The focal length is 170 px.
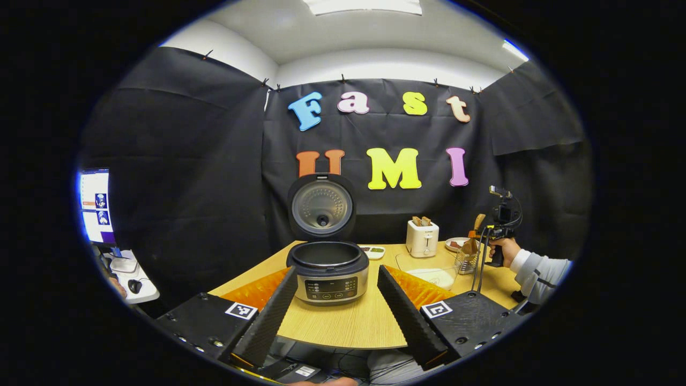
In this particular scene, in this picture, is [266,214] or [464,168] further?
[266,214]

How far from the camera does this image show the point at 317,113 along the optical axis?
3.674ft

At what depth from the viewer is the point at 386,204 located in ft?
3.340

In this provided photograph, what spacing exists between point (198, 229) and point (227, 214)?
0.224 m

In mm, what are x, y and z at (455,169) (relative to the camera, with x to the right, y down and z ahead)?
(744, -185, 914)

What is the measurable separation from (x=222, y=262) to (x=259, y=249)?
0.975 feet

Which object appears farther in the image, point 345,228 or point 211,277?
point 211,277

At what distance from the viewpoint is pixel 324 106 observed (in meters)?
1.111

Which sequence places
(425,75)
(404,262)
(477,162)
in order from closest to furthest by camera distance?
(404,262) < (477,162) < (425,75)

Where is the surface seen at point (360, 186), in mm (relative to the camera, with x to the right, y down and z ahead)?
(122, -57, 1052)

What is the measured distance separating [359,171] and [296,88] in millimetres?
986

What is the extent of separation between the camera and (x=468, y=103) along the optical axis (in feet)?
2.844

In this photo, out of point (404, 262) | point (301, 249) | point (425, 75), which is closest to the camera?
point (301, 249)

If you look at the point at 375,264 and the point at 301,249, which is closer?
the point at 301,249

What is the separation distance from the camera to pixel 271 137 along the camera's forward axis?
1.137 m

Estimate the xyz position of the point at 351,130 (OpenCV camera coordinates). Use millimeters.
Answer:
(71, -489, 1080)

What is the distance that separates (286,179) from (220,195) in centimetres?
46.9

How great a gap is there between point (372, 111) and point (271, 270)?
4.014ft

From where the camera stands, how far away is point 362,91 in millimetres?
1080

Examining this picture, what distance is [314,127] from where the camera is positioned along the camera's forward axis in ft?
3.655

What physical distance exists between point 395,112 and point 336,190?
3.010ft

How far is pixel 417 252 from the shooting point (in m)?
0.638

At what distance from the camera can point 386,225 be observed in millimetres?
1010
